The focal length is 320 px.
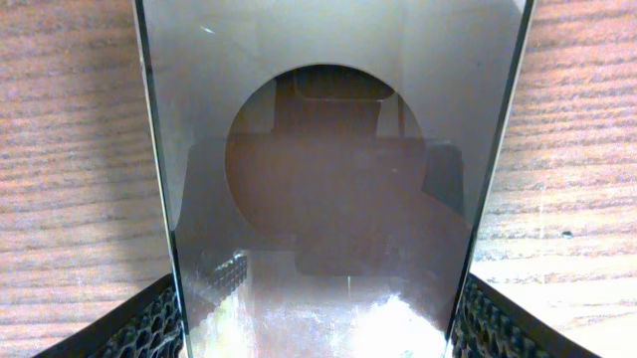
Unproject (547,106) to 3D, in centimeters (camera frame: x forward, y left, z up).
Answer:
(7.9, -5.6, 1.8)

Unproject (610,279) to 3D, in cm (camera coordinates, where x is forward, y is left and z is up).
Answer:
(9.7, -8.8, -3.1)

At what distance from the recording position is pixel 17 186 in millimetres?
84

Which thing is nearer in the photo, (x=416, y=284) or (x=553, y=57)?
(x=553, y=57)

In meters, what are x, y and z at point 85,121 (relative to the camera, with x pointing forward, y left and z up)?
(0.079, 0.058, 0.014)

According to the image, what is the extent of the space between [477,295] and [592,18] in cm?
7.1

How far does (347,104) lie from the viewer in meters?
0.078

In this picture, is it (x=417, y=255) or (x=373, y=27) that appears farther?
(x=417, y=255)

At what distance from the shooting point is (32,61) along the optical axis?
0.074 metres

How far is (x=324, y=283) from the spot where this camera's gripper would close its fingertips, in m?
0.004

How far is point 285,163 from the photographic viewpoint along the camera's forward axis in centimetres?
8.3

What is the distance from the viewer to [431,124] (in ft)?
0.263

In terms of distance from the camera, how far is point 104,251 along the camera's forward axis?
92mm

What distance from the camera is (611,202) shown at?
88 mm

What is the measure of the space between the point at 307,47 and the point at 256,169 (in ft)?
0.106

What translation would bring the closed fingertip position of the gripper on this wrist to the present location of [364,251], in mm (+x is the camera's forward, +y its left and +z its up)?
(-3, -14, 13)

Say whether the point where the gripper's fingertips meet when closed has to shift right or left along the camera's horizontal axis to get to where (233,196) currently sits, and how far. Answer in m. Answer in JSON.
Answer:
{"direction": "left", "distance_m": 0.022}

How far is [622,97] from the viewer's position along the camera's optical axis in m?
0.078

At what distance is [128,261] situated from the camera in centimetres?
9.3

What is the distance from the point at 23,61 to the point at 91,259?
54 millimetres

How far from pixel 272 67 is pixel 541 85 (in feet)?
0.212

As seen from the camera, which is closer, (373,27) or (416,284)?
(373,27)

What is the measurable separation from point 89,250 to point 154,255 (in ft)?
0.061

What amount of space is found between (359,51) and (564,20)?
0.152ft
